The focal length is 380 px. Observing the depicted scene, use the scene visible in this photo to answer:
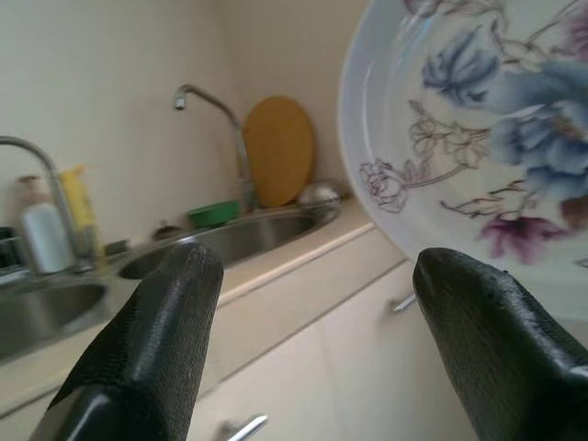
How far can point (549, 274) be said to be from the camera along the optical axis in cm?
15.5

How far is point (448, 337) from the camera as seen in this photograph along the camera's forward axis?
0.082m

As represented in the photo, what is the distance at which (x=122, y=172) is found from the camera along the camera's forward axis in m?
0.849

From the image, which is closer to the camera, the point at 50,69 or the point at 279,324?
the point at 279,324

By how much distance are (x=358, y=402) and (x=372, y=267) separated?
18.5cm

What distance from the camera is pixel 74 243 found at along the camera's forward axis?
0.689 metres

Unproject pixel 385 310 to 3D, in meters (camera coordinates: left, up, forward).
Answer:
(-0.132, -0.134, 0.552)

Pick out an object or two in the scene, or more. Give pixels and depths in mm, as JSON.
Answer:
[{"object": "plate", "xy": [478, 138], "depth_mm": 182}]

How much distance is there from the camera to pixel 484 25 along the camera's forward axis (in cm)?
17.7

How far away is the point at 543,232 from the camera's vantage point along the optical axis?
160mm

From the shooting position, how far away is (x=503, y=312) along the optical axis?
0.066 meters

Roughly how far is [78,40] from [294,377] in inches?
33.45

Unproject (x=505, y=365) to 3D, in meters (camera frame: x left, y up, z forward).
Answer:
(-0.036, -0.025, 0.063)

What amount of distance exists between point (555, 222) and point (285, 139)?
783 millimetres

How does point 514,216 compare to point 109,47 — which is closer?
point 514,216

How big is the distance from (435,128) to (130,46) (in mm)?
886

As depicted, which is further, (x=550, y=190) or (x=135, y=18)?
(x=135, y=18)

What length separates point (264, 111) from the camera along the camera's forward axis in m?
0.941
